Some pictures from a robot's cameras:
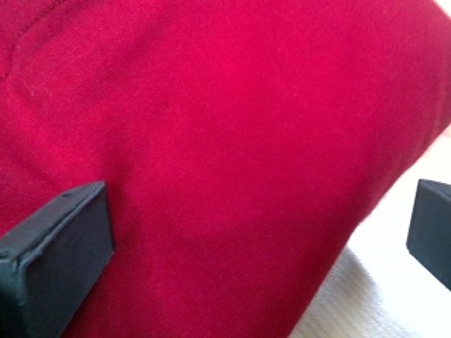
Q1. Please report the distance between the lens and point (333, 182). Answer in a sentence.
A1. Relative to the camera, point (333, 182) sits at a depth of 9.7 centimetres.

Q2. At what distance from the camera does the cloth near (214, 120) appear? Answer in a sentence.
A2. The cloth near (214, 120) sits 9.5 centimetres from the camera.

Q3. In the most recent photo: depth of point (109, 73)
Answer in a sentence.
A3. The picture puts point (109, 73) at a depth of 11.3 centimetres.

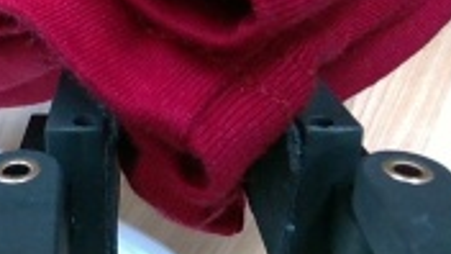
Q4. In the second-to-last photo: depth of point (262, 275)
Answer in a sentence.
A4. The camera depth at point (262, 275) is 8.6 centimetres.

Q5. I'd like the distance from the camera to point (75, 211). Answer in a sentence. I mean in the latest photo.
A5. From the lens, point (75, 211) is about 8.1 centimetres away.

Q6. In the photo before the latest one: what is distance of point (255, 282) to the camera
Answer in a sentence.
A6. Point (255, 282) is at a depth of 8.4 centimetres.

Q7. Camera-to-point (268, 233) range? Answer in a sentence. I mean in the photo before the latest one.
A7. In camera coordinates, point (268, 233) has a depth of 9.5 centimetres.

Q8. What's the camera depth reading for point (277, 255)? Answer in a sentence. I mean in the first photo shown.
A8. The estimated depth of point (277, 255) from the camera is 9.5 centimetres.

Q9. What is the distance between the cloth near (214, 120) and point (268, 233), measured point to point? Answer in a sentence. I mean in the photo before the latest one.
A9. The segment joining the cloth near (214, 120) and point (268, 233) has a length of 3.9 centimetres.

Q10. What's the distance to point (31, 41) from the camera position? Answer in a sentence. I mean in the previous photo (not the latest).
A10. From where the picture was taken, point (31, 41) is about 11.7 centimetres away.

